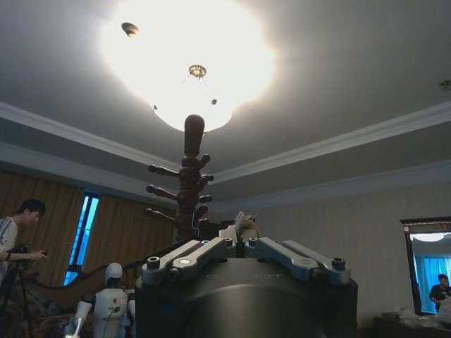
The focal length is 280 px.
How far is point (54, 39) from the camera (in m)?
1.905
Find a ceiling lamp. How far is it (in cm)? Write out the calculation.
Position in the image: (193, 56)
Opposite edges: (109, 65), (271, 65)
Apparent size = 271 − 109 = 162 px
True size ≈ 123.4 cm
Distance = focal length × true size ÷ apparent size = 280 × 123.4 ÷ 162 = 213.3 cm
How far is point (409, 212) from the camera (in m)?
3.117
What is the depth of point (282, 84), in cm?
217.6
